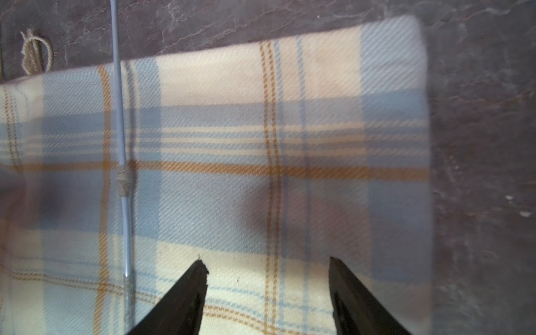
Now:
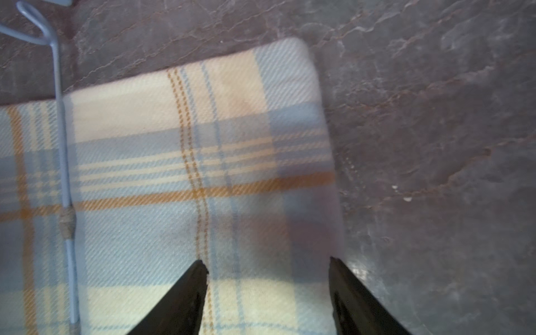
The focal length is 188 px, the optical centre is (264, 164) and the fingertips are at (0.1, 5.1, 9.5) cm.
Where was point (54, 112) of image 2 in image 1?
[145, 74]
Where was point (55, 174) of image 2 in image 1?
[140, 132]
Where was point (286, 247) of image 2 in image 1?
[368, 240]
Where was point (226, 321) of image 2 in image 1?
[290, 300]
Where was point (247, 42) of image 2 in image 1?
[348, 19]
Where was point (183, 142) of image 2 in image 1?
[267, 117]
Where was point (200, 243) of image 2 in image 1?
[272, 219]
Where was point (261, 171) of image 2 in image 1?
[347, 157]
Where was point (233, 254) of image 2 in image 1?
[305, 236]
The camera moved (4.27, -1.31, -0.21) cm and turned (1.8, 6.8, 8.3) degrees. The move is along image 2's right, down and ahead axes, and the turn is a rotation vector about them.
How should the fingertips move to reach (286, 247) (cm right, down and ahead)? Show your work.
Same point in image 1: (368, 240)
Lens distortion: small
Without the rotation = (368, 240) rotated by (-1.8, -6.8, -8.3) degrees = (351, 229)
Shift in x = 351 - 286 = 65 px
Pixels from centre = 351 - 264 = 87 px
Depth = (focal length * move right - pixels from centre * move ahead) / shift = (188 * 4.27 - 87 * (-0.21)) / 65 = (802.76 - (-18.27)) / 65 = 821.03 / 65 = 12.6 cm
Right of the camera ≈ 1.5 cm
Down from the camera ≈ 5.2 cm
Offset = (right, down, depth) - fingertips = (1.5, 5.2, 12.6) - (0.1, 5.1, 9.5) = (1.4, 0.1, 3.1) cm
Between the fingers? no
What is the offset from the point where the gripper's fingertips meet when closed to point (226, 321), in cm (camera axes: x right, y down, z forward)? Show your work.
Same point in image 1: (290, 300)
Lens distortion: small
Without the rotation = (290, 300) rotated by (-1.8, -6.8, -8.3) degrees = (288, 303)
Shift in x = 288 - 226 = 62 px
Pixels from centre = 288 - 264 = 24 px
Depth = (focal length * move right - pixels from centre * move ahead) / shift = (188 * 4.27 - 24 * (-0.21)) / 62 = (802.76 - (-5.04)) / 62 = 807.8 / 62 = 13.0 cm
Right of the camera ≈ -2.6 cm
Down from the camera ≈ 10.1 cm
Offset = (right, down, depth) - fingertips = (-2.6, 10.1, 13.0) - (0.1, 5.1, 9.5) = (-2.7, 5.0, 3.5) cm
Between the fingers? no
